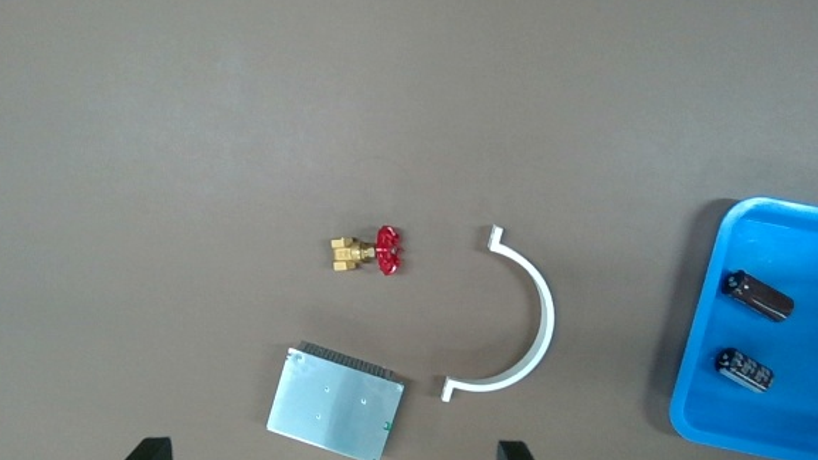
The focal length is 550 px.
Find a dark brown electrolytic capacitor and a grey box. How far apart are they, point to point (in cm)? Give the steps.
Dark brown electrolytic capacitor: at (740, 284), depth ≈ 55.5 cm
Grey box: at (338, 399), depth ≈ 59.5 cm
Gap in the image plane ≈ 43.1 cm
Depth gap = 59.5 − 55.5 = 4.0 cm
Distance = √(gap in the image plane² + depth gap²) = √(43.1² + 4.0²) = 43.3 cm
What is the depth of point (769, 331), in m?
0.586
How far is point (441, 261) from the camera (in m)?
0.605
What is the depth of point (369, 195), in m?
0.601
